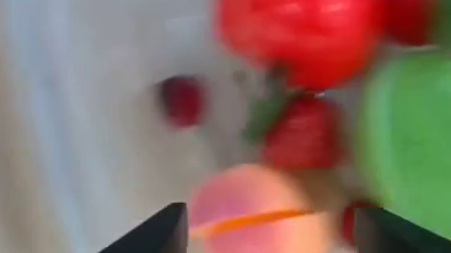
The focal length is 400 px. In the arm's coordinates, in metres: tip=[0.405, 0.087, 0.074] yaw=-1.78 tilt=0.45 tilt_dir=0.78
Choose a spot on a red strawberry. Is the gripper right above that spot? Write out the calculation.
Red strawberry: at (301, 146)
Where the gripper would land: (321, 183)
Error right in the image ≈ -0.006 m
Error up in the image ≈ 0.015 m
Image right, in the arm's axes = (cos(yaw), sin(yaw)) = (cos(-1.78), sin(-1.78)) = (-0.208, -0.978)
Image up, in the arm's axes = (-sin(yaw), cos(yaw)) = (0.978, -0.208)
Move = error right × image right + error up × image up = -0.006 × (-0.208, -0.978) + 0.015 × (0.978, -0.208) = (0.016, 0.003) m
Goal = tip + move = (0.405, 0.087) + (0.016, 0.003) = (0.421, 0.090) m
Length of the move = √(0.016² + 0.003²) = 0.016 m
Lined up (within 0.02 m)? 0.016 < 0.02, so yes
